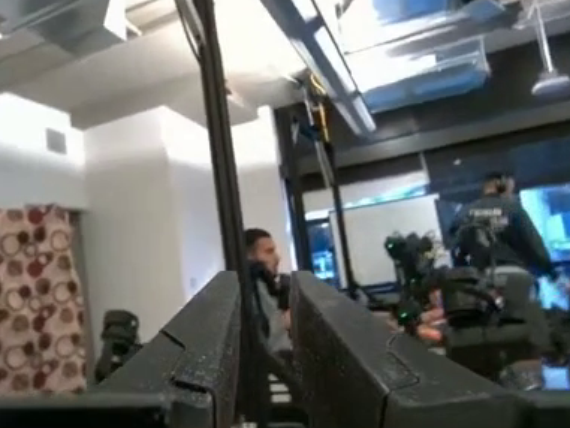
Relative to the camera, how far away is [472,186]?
475.2 cm

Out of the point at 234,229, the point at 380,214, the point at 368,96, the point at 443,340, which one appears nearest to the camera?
the point at 443,340

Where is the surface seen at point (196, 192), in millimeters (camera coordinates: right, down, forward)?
(-870, -212, 4691)

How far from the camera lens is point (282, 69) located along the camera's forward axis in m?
4.56

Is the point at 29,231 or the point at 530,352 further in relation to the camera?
the point at 29,231

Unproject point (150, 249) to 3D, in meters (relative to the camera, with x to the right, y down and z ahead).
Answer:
(-1.228, 0.318, 4.313)

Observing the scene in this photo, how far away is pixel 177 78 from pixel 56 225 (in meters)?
1.81

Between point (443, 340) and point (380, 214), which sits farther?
point (380, 214)

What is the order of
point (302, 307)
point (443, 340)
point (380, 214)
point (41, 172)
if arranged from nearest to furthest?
point (302, 307) → point (443, 340) → point (380, 214) → point (41, 172)

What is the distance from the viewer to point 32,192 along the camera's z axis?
380.7 cm

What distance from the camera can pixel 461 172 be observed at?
15.763 feet

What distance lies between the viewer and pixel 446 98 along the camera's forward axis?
16.273 ft

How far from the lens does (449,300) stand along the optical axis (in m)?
0.72

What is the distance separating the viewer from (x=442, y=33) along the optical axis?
14.276ft

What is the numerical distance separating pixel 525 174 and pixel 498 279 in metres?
4.42

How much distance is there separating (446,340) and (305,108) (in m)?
4.47

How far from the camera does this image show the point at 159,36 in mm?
3601

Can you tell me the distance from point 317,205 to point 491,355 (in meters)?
3.50

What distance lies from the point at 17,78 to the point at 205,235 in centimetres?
212.9

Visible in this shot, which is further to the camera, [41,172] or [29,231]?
[41,172]

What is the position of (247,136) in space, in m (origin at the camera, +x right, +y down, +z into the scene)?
(-0.359, -0.715, 4.518)

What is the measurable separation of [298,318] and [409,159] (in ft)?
16.55

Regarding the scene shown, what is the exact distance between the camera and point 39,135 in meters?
4.01
